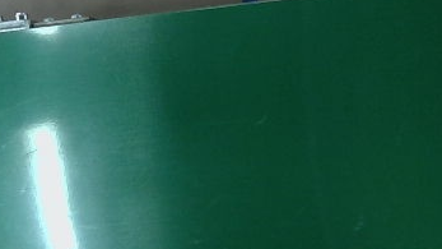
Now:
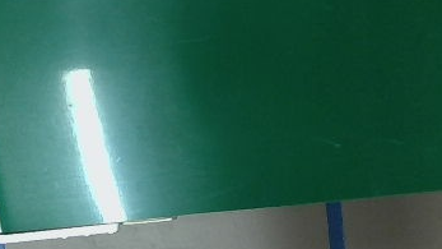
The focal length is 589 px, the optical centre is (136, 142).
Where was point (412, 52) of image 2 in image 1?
[341, 128]
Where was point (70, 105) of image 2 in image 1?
[25, 166]
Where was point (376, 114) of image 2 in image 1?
[309, 183]
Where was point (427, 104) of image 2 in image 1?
[355, 175]
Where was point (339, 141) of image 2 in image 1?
[275, 208]
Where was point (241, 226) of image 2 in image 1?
out of view
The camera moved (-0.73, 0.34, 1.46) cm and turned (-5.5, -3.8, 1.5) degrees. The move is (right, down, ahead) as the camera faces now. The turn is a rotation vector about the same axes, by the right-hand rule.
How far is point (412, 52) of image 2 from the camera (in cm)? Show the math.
Same point in image 1: (341, 128)
Lens distortion: small
Corrected for the turn = (341, 128) rotated by (5.5, 3.8, -1.5) degrees = (386, 64)
Shift in x = 386 - 412 = -26 px
Pixels from centre = 386 - 136 = 250 px
Depth = (focal length * move right - pixels from centre * move ahead) / shift = (589 * (-0.73) - 250 * 1.46) / (-26) = (-429.97 - 365) / (-26) = -794.97 / (-26) = 30.6 cm
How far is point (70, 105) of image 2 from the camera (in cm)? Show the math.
Same point in image 1: (25, 166)
Lens distortion: small
Corrected for the turn = (25, 166) rotated by (5.5, 3.8, -1.5) degrees = (65, 112)
Shift in y = 112 - 105 = 7 px, too small to triangulate
Estimated depth ~ 33.2 cm
